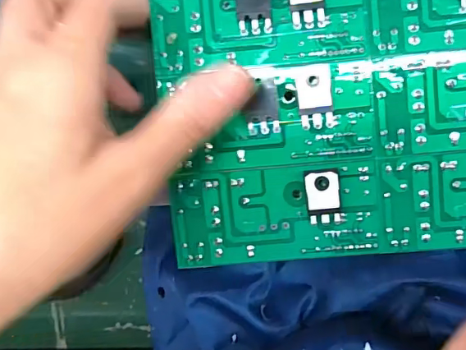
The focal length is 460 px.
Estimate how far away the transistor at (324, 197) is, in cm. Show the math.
Edges: (323, 170), (323, 224)
Physical size: about 2.4 cm
Apparent size = 224 - 170 = 54 px
Depth = focal length * physical size / apparent size = 460 * 2.4 / 54 = 20.4 cm
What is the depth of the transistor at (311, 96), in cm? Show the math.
Edges: (311, 65), (319, 129)
Physical size: about 2.8 cm
Apparent size = sqrt((319 - 311)^2 + (129 - 65)^2) = 64 px
Depth = focal length * physical size / apparent size = 460 * 2.8 / 64 = 20.1 cm
